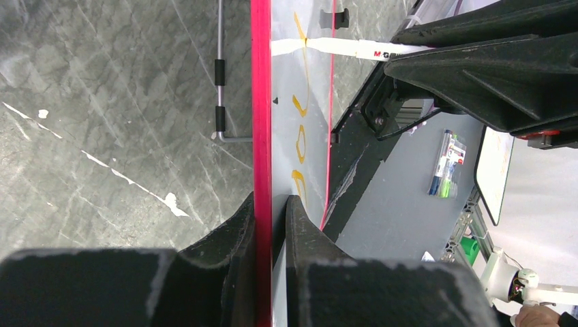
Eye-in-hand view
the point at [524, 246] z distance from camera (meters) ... 1.08
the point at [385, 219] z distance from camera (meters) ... 0.54
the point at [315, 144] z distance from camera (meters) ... 0.22
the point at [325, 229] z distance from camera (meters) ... 0.44
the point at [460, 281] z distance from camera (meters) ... 0.03
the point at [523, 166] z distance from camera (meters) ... 1.05
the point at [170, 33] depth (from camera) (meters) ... 0.27
